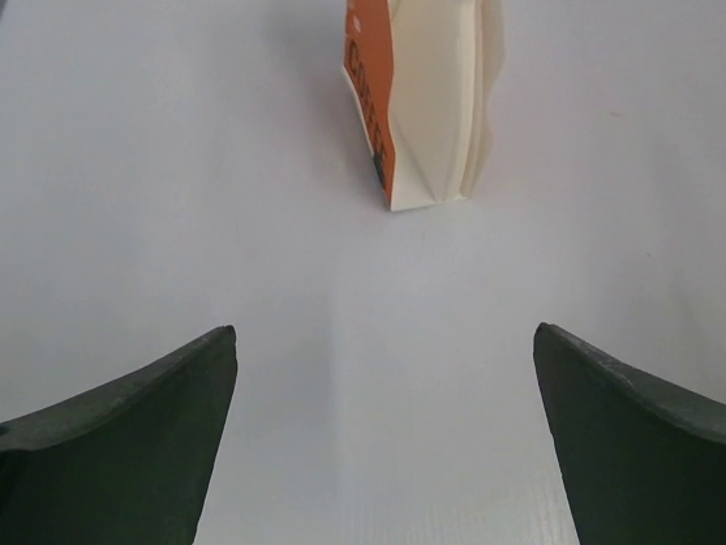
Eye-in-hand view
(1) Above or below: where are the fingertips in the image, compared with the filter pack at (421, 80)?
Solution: In the image, the fingertips are below the filter pack at (421, 80).
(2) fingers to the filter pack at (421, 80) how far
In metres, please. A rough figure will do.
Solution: From the end effector fingertips to the filter pack at (421, 80) it is 0.19 metres.
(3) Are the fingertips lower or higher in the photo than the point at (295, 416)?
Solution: In the photo, the fingertips appear higher than the point at (295, 416).
